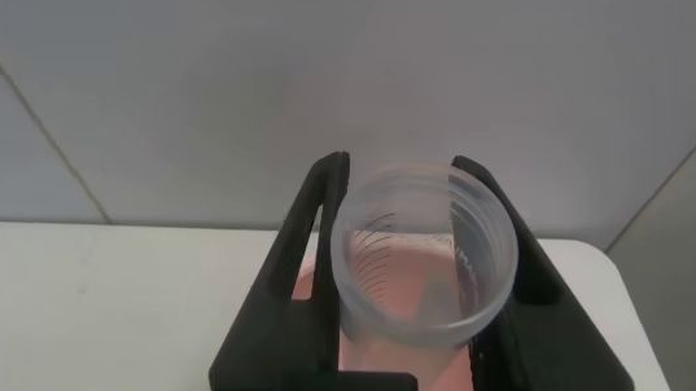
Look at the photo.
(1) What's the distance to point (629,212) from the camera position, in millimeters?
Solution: 297 millimeters
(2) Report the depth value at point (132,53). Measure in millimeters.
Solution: 213 millimeters
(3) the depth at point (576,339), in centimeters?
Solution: 7.0 centimeters
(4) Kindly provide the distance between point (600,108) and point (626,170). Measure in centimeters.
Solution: 6.2 centimeters
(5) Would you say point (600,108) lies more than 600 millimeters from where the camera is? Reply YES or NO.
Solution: NO
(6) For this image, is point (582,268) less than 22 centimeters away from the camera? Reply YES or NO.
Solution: NO
